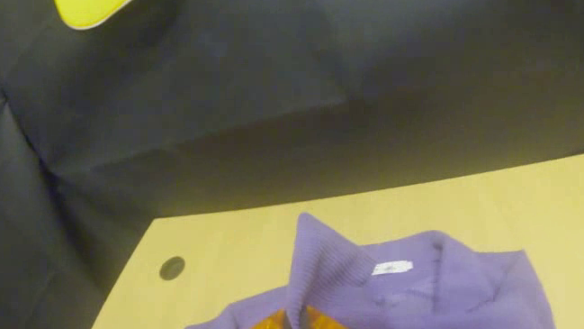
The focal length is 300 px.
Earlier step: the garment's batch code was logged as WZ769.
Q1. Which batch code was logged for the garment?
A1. The code was WZ769.

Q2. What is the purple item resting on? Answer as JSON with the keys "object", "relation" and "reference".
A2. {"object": "purple item", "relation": "on", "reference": "table"}

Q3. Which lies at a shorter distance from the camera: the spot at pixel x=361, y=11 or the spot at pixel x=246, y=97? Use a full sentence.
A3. Of the spot at pixel x=361, y=11 and the spot at pixel x=246, y=97, the shallower in depth is the spot at pixel x=361, y=11.

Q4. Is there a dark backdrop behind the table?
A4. Yes, there is a dark backdrop behind the table.

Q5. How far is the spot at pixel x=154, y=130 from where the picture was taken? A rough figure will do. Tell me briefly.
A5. The spot at pixel x=154, y=130 sits 48 cm from the camera.

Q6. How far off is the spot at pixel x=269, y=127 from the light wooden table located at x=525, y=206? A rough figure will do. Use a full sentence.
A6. Going straight from the light wooden table located at x=525, y=206 to the spot at pixel x=269, y=127 covers 41 cm.

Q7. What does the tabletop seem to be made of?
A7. It seems to be made of light-coloured wood.

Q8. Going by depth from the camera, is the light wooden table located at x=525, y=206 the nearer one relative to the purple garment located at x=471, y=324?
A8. no

